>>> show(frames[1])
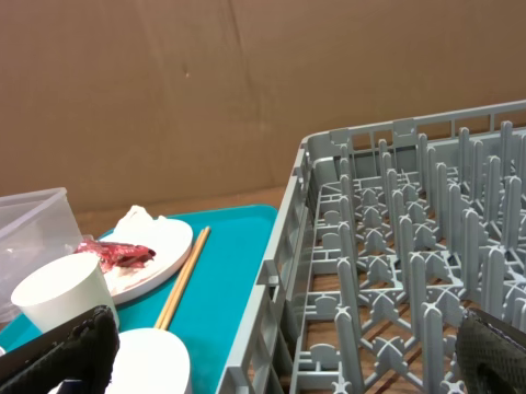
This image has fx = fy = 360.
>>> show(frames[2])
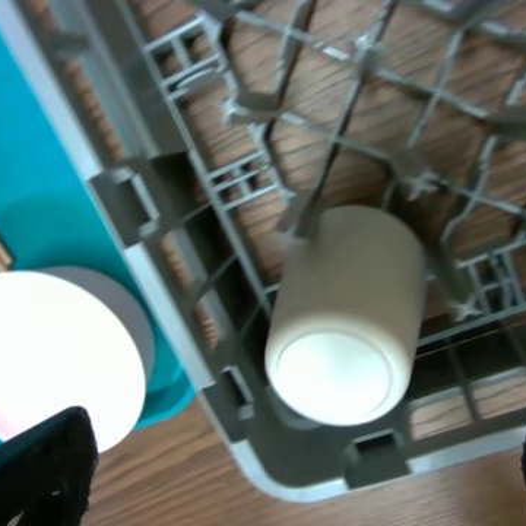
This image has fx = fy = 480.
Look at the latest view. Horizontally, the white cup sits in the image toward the right.
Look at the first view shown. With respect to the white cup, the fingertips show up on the right side of the frame.
